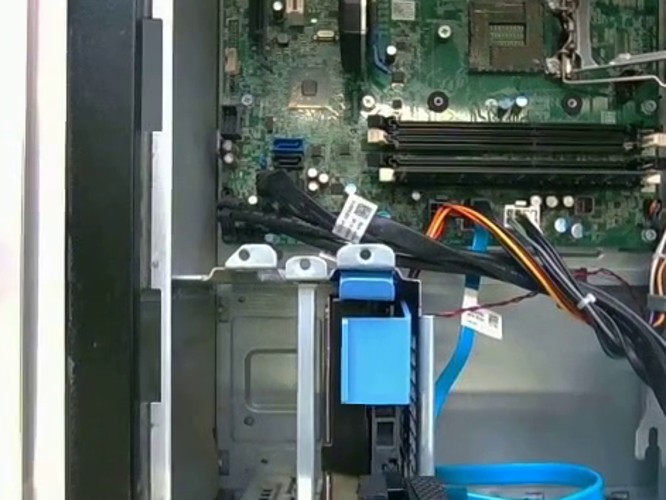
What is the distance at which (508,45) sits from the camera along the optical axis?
313mm

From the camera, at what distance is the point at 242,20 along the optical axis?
1.047 feet

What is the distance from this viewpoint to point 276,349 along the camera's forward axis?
1.058 feet

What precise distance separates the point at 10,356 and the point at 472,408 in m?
0.271

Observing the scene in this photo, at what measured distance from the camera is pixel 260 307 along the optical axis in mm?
323

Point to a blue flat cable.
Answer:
(505, 483)

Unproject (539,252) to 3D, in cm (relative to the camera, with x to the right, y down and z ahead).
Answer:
(9.7, 0.1, 25.9)

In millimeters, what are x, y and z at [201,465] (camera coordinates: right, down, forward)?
(-63, 104, 266)

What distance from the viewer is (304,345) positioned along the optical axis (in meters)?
0.170

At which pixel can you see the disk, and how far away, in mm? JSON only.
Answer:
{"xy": [375, 356], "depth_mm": 166}

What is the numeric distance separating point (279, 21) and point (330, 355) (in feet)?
0.708

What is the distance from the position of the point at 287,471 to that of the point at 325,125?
7.75 inches

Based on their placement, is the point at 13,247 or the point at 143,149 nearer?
the point at 143,149

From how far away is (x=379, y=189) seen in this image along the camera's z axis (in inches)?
12.11

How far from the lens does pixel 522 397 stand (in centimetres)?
31.8

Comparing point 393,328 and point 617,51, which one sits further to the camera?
point 617,51

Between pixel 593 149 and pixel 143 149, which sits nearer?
pixel 143 149

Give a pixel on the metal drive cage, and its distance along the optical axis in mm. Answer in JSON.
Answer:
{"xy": [307, 407], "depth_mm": 168}

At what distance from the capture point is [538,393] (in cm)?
31.8

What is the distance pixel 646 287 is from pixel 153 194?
0.272 meters
